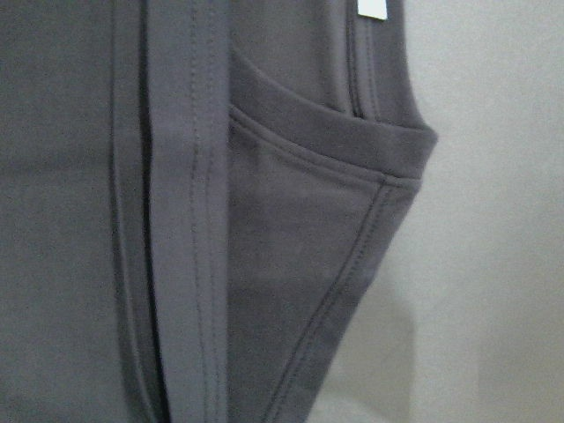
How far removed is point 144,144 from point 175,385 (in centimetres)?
8.7

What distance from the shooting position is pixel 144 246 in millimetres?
147

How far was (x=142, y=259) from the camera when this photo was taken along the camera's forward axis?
14.7 cm

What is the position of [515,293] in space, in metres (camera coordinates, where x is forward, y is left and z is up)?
(0.167, -0.095, -0.034)

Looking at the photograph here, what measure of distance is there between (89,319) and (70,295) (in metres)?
0.011

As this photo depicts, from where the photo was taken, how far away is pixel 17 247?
0.462 ft

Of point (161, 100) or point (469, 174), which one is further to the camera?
point (469, 174)

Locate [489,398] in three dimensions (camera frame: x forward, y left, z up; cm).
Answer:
(16.5, -8.4, -7.7)

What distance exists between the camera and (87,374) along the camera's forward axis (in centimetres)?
14.4

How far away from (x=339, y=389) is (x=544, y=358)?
8.9 cm

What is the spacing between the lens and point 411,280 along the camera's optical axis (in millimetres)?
160

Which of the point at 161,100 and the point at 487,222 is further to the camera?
the point at 487,222

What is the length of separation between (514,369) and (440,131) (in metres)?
0.102

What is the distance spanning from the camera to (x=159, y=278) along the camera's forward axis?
14.5cm

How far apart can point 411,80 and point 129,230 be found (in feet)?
0.397

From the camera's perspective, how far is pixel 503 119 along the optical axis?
0.544 ft

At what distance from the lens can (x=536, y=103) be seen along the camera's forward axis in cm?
16.8

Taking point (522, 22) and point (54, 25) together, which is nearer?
point (54, 25)

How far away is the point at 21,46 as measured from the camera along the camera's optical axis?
0.457 ft

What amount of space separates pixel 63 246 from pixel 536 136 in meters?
0.189

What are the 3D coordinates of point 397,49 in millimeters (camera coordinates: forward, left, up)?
(158, -44, 62)
